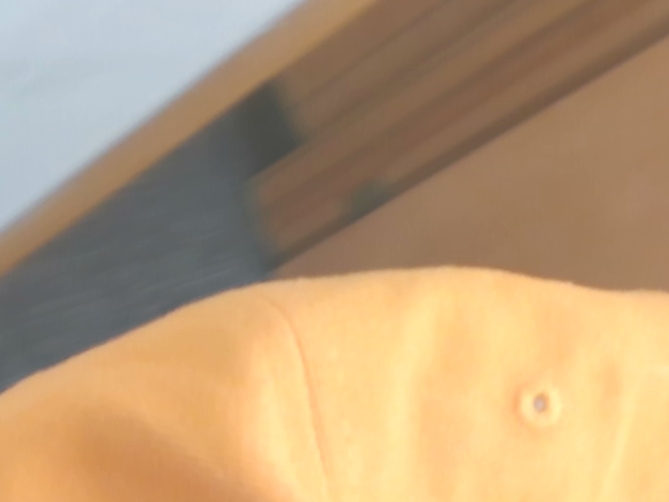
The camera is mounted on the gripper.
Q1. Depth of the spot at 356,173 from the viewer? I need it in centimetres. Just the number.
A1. 184.2

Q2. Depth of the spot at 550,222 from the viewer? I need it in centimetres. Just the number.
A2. 164.7

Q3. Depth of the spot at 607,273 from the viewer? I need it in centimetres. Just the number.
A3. 162.7

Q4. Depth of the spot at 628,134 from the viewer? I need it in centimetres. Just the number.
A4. 156.7

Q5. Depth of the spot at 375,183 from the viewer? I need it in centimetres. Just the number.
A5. 181.8

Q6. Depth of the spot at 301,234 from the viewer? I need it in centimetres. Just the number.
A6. 192.6

